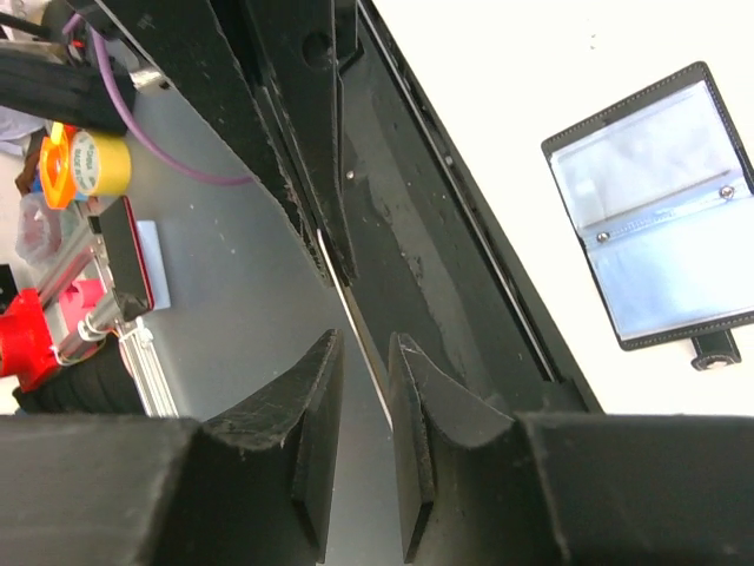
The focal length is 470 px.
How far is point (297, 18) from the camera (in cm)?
10.5
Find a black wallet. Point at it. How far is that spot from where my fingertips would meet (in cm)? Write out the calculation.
Where the fingertips would meet: pixel (365, 340), depth ≈ 14.9 cm
Black wallet: pixel (659, 212), depth ≈ 29.4 cm
Ahead = object depth - fingertip depth = 29.4 - 14.9 = 14.5 cm
Right of the fingertips ≈ 18.5 cm
Down from the fingertips ≈ -6.3 cm
Straight-line distance = sqrt(ahead^2 + right^2 + down^2) = sqrt(14.5^2 + 18.5^2 + (-6.3)^2) = 24.3 cm
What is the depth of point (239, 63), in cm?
10.9
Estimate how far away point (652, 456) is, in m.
0.03
